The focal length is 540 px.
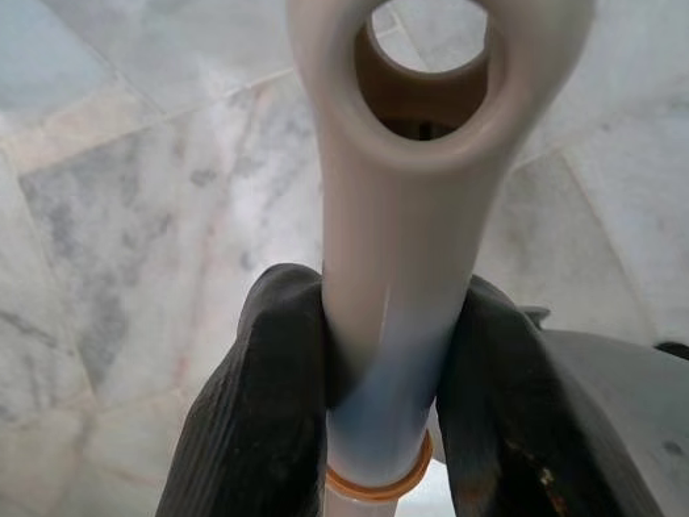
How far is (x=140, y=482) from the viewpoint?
70.0 centimetres

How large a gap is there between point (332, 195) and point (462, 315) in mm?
31

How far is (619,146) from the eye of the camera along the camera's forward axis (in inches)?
24.49

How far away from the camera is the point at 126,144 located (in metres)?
0.687

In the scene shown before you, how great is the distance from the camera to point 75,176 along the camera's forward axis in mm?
694

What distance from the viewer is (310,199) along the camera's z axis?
2.190 feet

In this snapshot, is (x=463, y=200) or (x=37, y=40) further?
(x=37, y=40)

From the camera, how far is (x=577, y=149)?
2.051 ft

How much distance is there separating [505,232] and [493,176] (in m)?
0.592

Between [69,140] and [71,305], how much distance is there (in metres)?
0.216

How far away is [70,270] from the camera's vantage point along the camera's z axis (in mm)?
697

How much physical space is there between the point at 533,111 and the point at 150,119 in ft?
2.279

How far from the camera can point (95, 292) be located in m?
0.695

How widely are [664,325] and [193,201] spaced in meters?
0.583

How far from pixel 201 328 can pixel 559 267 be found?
441mm

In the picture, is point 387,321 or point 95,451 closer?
point 387,321

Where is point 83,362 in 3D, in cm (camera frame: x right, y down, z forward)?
(-34.0, 13.5, 69.7)

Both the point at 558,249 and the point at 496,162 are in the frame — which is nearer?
the point at 496,162

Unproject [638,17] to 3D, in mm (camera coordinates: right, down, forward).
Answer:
(338, -277, 617)

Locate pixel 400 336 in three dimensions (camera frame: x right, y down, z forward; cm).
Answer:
(0.8, 1.1, 7.5)

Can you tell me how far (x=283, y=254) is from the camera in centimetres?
67.0
